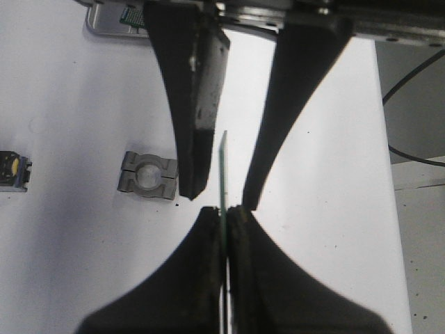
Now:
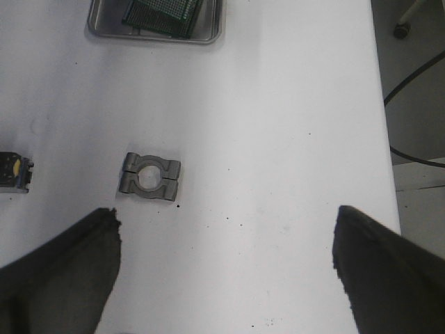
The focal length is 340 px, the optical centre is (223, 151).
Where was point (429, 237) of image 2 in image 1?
[427, 236]
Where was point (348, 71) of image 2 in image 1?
[347, 69]
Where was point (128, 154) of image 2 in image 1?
[126, 153]
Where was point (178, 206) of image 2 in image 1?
[177, 204]
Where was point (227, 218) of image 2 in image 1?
hidden
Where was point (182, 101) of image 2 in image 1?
hidden
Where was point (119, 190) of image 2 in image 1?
[118, 189]
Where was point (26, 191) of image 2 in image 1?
[25, 190]
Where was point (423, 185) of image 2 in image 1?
[422, 184]
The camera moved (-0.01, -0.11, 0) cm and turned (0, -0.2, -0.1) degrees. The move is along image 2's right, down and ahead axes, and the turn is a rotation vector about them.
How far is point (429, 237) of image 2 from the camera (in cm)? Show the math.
Match in image 1: (427, 236)
Lens distortion: small
Without the rotation = (427, 236) rotated by (0, 0.2, 0.1) degrees = (428, 237)
Disparity in x = 428 − 429 = -1 px, too small to triangulate
Depth by eye ≈ 64.4 cm
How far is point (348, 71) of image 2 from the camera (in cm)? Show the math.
Match in image 1: (347, 69)
Lens distortion: small
Without the rotation = (347, 69) rotated by (0, 0.2, 0.1) degrees = (348, 69)
Disparity in y = 69 − 71 = -2 px, too small to triangulate
Depth by eye ≈ 37.8 cm
